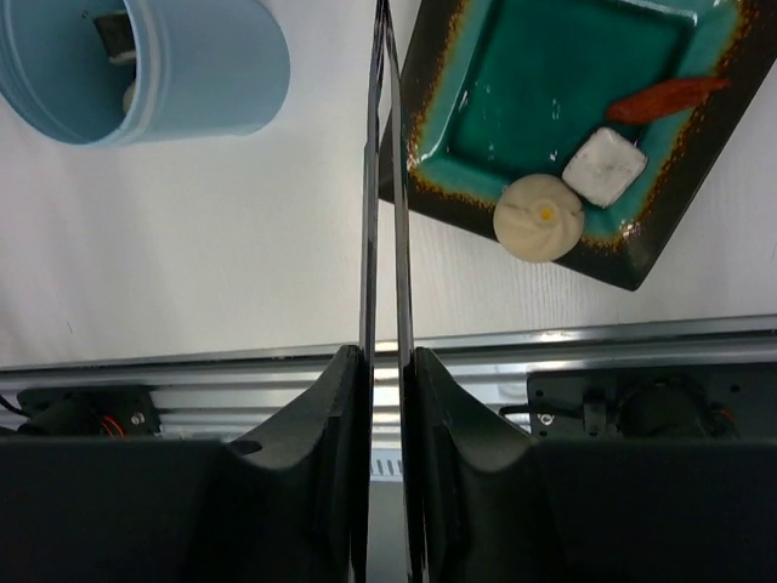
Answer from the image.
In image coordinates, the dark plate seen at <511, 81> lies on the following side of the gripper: right.
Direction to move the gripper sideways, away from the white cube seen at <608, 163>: left.
